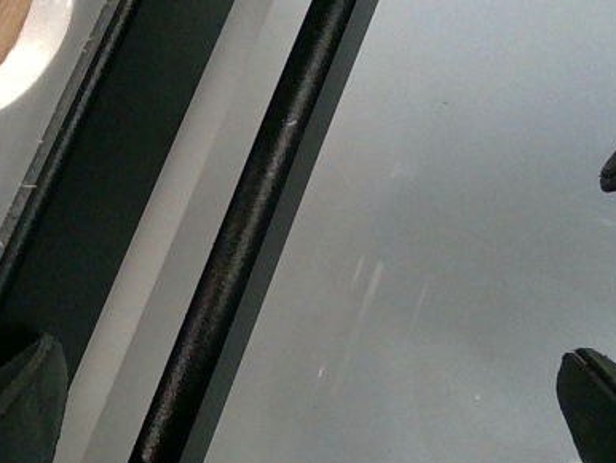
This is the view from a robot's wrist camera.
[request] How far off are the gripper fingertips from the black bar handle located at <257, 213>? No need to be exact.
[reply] 3 cm
